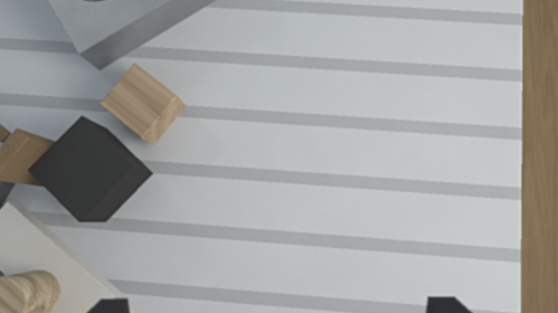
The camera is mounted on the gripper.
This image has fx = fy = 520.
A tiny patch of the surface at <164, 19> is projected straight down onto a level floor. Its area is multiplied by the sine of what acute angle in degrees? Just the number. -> 0
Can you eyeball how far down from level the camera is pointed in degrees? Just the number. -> 83
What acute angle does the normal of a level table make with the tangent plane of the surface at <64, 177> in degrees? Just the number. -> 90
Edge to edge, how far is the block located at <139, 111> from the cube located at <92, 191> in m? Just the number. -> 0.01
